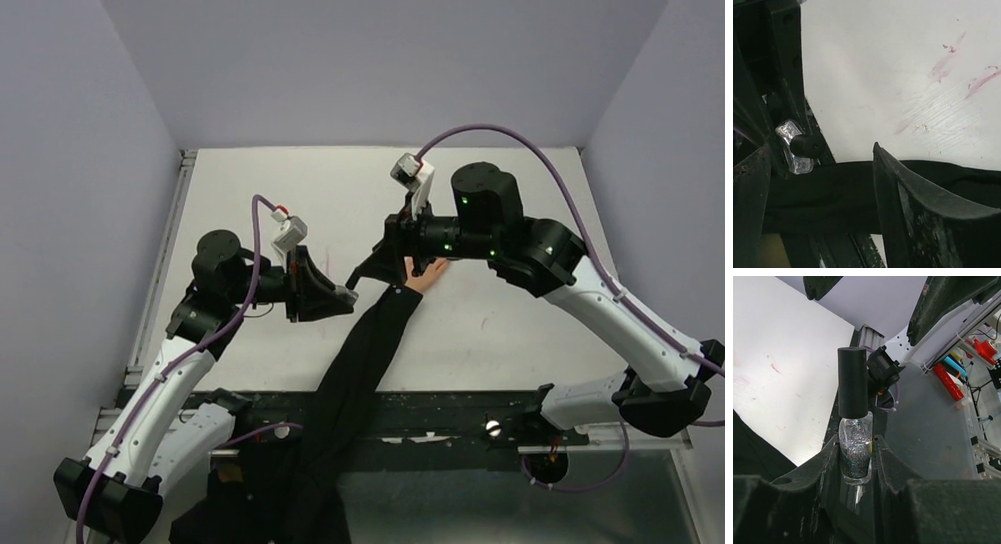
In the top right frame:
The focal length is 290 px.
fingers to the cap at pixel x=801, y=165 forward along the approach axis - 0.7 in
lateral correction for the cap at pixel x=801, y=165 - Left
